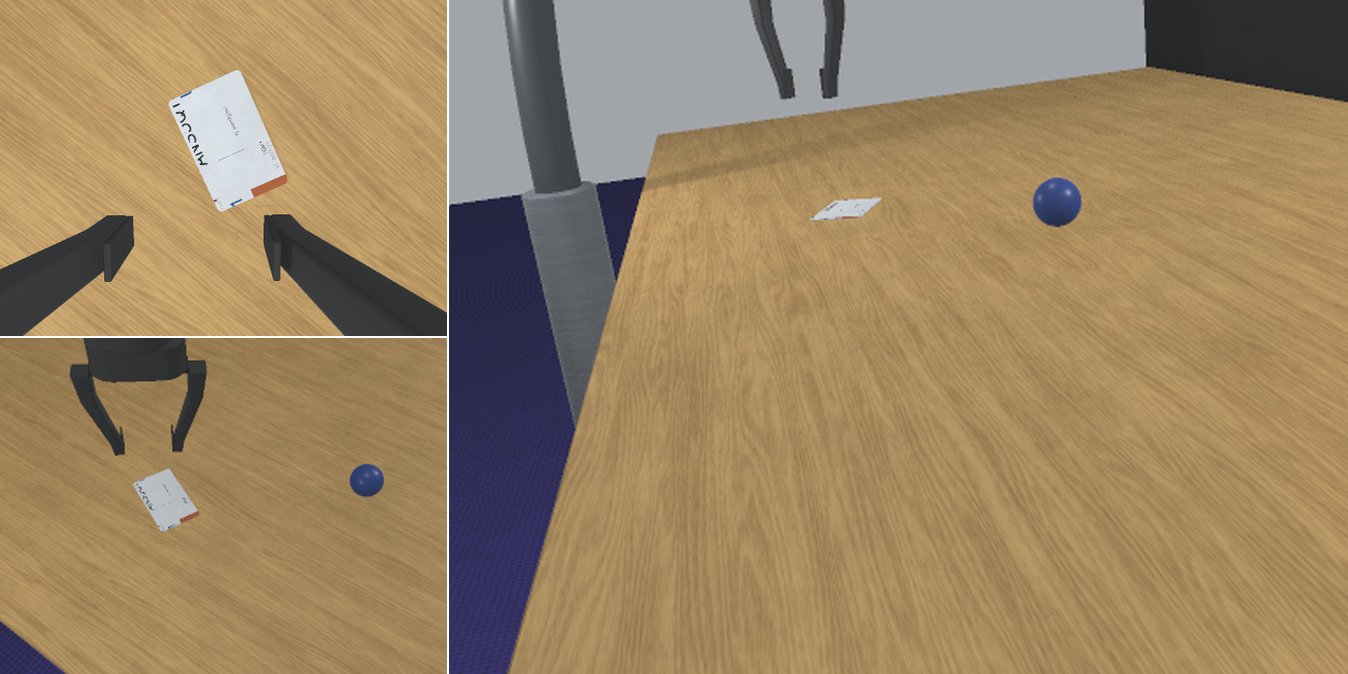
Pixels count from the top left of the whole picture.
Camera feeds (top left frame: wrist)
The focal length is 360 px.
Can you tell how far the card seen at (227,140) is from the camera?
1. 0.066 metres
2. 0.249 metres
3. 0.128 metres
2. 0.249 metres

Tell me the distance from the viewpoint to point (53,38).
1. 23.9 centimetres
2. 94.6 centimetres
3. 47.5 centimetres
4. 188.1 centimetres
1. 23.9 centimetres

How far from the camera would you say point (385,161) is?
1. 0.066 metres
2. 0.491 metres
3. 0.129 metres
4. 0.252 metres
4. 0.252 metres

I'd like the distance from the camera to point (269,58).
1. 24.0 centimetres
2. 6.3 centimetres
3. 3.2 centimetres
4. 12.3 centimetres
1. 24.0 centimetres

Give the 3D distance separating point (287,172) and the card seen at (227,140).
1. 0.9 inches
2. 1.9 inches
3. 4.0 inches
2. 1.9 inches

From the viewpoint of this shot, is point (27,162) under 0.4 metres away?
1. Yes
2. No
1. Yes

